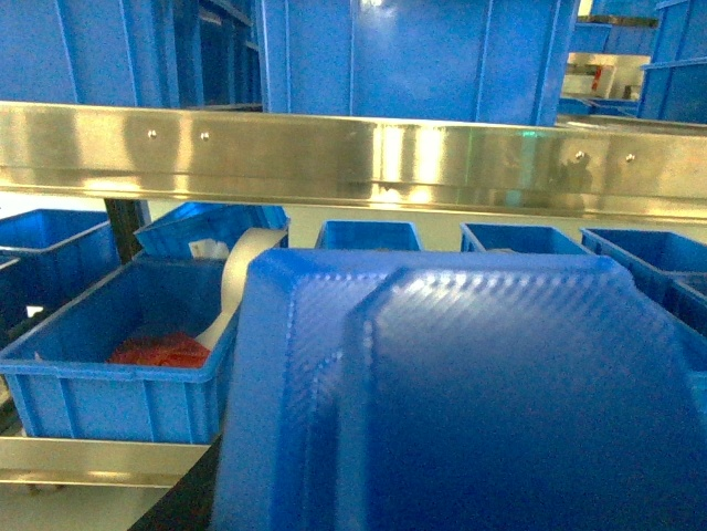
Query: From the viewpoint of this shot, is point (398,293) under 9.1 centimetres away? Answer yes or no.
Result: yes
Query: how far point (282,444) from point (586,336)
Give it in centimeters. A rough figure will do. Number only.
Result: 5
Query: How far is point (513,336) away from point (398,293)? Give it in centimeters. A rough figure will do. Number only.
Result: 2
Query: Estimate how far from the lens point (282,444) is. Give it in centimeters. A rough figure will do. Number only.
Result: 6
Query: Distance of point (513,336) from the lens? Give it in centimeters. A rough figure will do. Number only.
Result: 7
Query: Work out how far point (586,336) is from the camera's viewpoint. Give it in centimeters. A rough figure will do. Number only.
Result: 7
